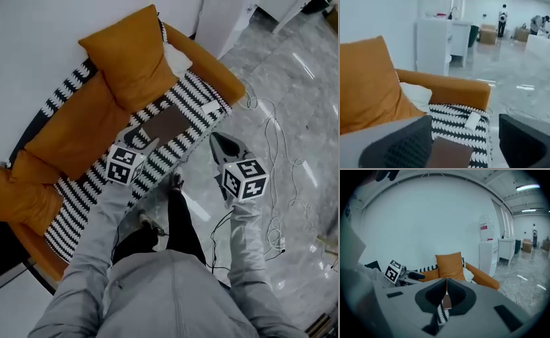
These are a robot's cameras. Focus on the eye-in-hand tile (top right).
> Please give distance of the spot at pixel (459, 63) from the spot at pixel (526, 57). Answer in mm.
My estimate is 2020 millimeters.
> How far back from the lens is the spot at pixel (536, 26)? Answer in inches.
132.1 inches or so.
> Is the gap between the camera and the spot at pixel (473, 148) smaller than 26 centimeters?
No.
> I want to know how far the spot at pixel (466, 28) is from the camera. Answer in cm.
Estimated at 188.0 centimeters.
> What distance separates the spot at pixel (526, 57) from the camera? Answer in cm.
I'd say 286.0 centimeters.
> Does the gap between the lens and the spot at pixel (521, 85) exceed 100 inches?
No.
